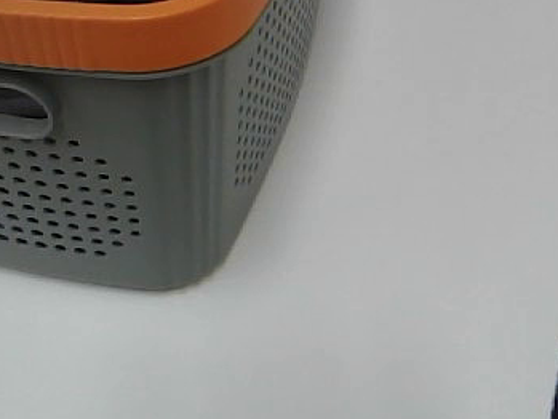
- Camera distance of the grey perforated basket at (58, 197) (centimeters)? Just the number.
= 36.1
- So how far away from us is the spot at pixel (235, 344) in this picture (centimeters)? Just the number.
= 40.8
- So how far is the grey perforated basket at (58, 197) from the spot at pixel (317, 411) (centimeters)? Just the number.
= 16.1
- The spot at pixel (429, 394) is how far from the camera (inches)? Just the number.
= 15.6
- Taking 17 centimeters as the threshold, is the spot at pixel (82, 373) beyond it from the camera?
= Yes.
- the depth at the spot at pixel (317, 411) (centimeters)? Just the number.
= 38.7
